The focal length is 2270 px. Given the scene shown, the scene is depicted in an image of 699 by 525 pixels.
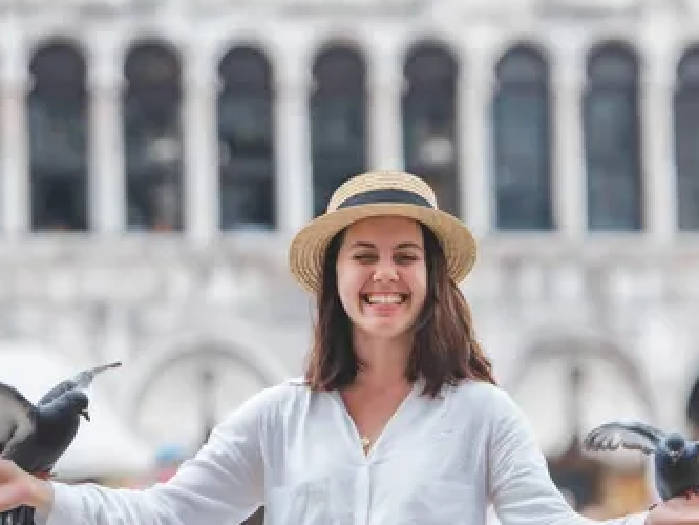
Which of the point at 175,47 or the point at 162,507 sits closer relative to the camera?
the point at 162,507

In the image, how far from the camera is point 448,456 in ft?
13.8

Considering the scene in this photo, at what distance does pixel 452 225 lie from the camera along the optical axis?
4359mm

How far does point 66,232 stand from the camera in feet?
94.2

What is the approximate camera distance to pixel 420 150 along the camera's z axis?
1160 inches

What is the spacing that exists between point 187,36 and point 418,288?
24.8 metres

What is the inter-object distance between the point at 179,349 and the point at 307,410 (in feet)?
79.5

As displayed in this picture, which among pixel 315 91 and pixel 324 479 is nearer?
pixel 324 479

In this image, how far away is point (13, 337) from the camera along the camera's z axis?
28.3 metres

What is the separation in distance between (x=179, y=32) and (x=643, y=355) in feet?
23.7

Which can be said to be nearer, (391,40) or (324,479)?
(324,479)

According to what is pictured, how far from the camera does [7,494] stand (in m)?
3.98

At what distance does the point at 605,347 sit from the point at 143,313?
19.6 ft

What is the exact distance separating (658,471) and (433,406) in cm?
49

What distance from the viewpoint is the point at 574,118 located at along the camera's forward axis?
29.4 m

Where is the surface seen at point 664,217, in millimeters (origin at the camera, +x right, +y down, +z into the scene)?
(4074, -584, 29436)

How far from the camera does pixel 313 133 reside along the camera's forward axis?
2931cm

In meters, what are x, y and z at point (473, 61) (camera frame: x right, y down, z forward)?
(1.59, -2.57, 29.27)

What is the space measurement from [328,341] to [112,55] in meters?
24.6

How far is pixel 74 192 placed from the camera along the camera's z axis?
94.5 ft

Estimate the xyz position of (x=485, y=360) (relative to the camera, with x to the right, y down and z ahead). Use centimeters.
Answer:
(27, 19, 443)
